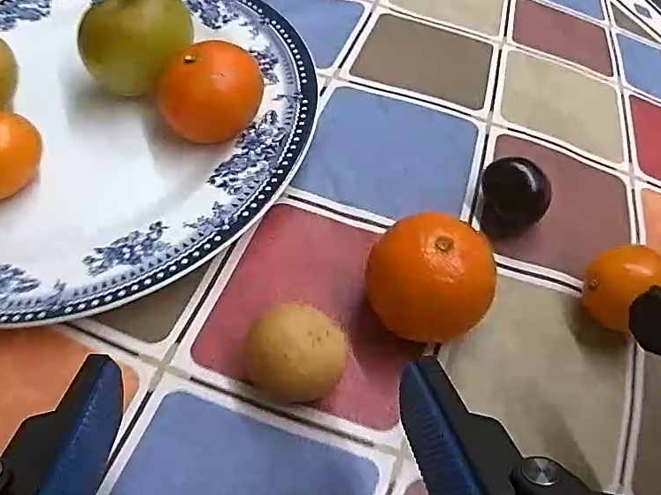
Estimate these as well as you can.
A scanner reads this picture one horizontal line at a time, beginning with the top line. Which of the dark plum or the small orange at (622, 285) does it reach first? the dark plum
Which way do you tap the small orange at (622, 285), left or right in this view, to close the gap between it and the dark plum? left
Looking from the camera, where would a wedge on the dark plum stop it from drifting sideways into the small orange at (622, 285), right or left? right
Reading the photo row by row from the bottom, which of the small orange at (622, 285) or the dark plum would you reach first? the small orange
